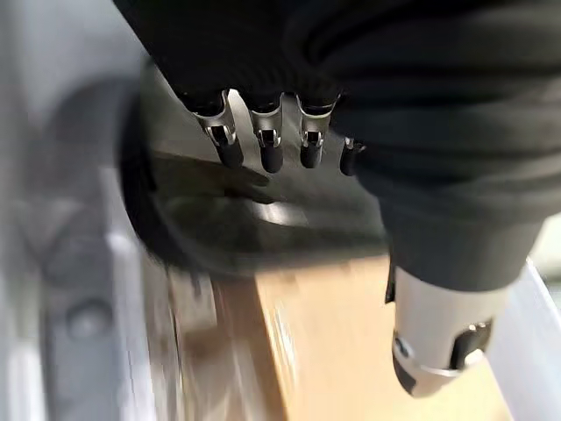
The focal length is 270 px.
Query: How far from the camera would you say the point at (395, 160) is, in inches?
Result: 2 in
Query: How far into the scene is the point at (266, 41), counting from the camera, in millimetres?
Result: 61 mm
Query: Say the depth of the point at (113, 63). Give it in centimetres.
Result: 18 cm
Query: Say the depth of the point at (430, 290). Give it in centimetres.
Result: 6 cm
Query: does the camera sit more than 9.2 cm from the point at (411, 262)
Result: Nope
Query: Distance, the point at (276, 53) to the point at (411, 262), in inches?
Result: 2 in
